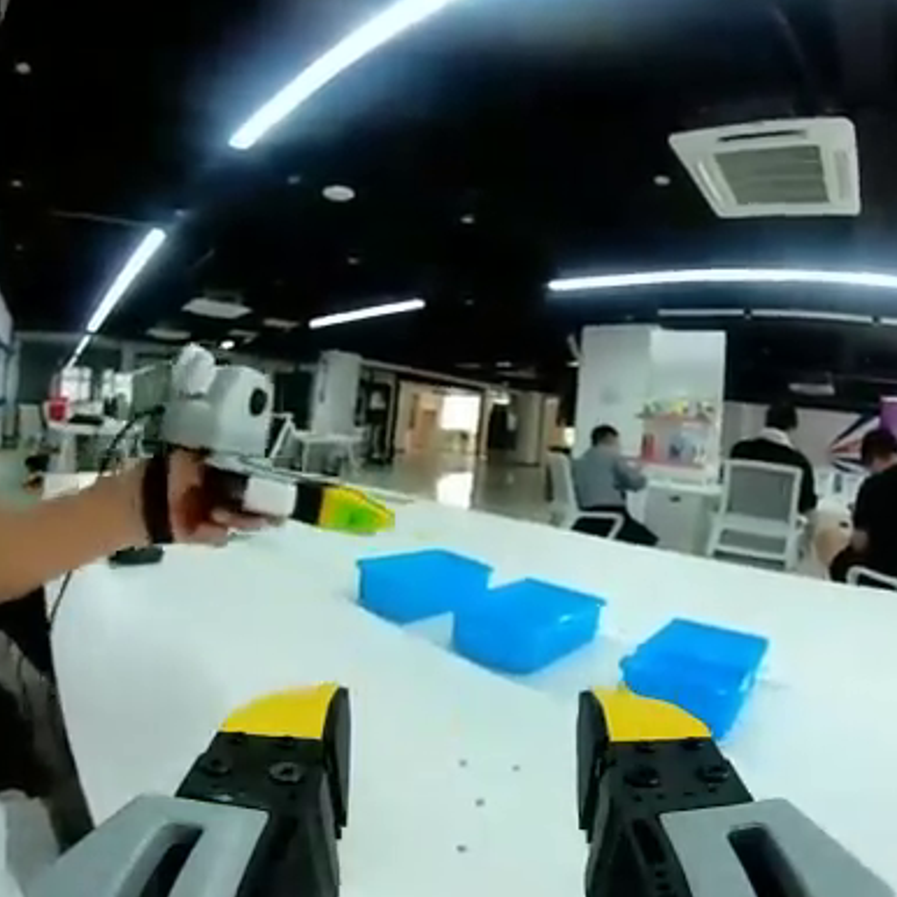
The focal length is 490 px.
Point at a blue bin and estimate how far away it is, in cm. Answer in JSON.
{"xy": [421, 584], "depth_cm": 61.6}
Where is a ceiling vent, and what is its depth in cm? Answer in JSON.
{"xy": [768, 168], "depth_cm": 175.4}
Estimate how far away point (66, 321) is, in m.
4.54
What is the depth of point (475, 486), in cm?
448.9
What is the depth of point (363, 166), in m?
2.75
